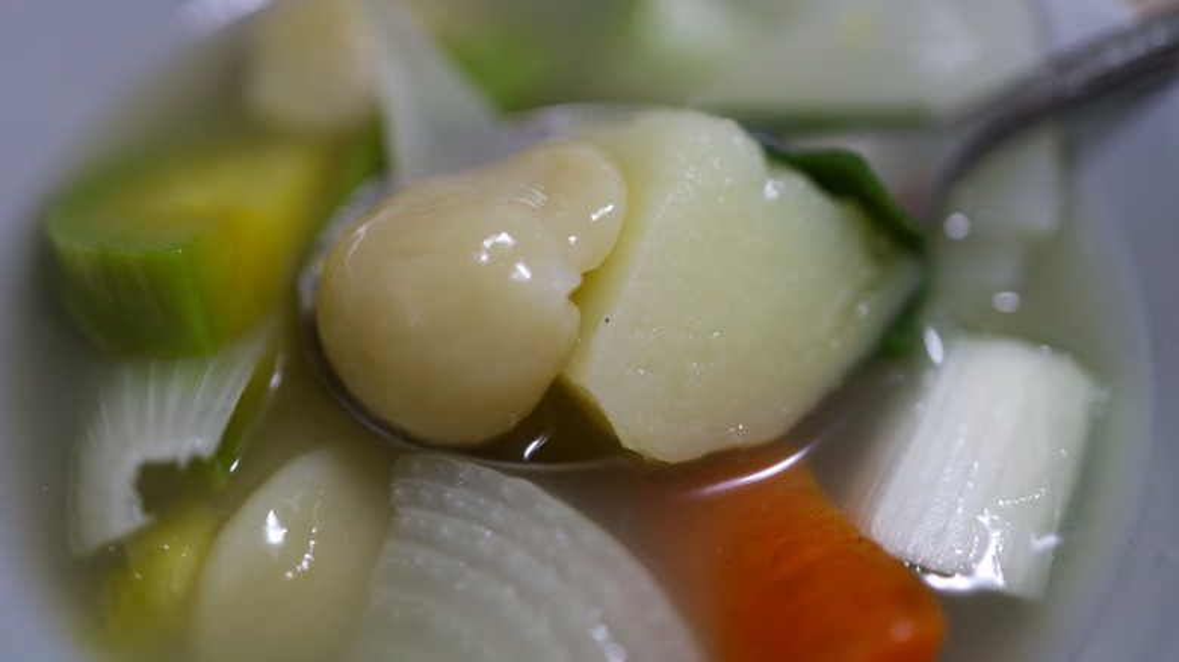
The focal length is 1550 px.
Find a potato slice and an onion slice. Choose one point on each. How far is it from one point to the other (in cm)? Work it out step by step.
Potato slice: pixel (724, 292), depth ≈ 12.7 cm
Onion slice: pixel (983, 466), depth ≈ 12.9 cm
Offset in the image plane ≈ 2.6 cm
Depth offset = 12.9 - 12.7 = 0.2 cm
Total distance = √(offset in the image plane² + depth offset²) = √(2.6² + 0.2²) = 2.6 cm
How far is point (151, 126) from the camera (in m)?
0.155
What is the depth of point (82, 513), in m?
0.126
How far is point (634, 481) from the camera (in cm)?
13.2
